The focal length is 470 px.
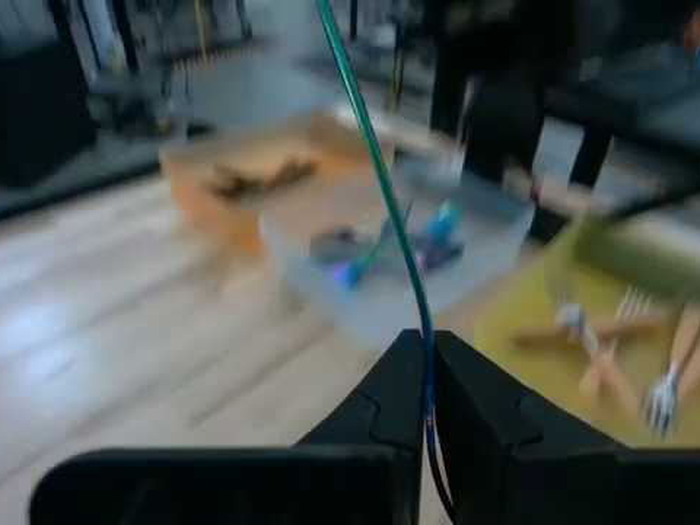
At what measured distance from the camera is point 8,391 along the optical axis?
0.393m

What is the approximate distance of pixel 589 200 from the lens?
65.3 cm

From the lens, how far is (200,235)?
0.576 m

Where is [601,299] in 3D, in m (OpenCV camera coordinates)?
(0.269, 0.040, 0.485)

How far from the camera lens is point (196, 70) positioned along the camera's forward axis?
3.932m

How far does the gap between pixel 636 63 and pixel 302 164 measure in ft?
2.605

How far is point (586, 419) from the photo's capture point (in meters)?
0.368

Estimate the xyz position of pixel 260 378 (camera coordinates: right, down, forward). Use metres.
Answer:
(-0.075, 0.098, 0.406)

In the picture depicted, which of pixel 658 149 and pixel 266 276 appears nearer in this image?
pixel 266 276

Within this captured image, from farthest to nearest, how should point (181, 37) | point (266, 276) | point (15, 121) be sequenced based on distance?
point (181, 37) > point (15, 121) > point (266, 276)

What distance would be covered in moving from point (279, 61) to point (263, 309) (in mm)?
4323

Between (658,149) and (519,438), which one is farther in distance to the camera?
(658,149)

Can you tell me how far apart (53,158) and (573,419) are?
2956 millimetres

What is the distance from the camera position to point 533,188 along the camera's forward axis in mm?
658

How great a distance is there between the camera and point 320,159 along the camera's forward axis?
29.44 inches

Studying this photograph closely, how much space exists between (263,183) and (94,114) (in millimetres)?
2818

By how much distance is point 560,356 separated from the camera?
0.419m

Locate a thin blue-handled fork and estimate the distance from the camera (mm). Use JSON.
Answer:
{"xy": [353, 271], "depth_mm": 511}
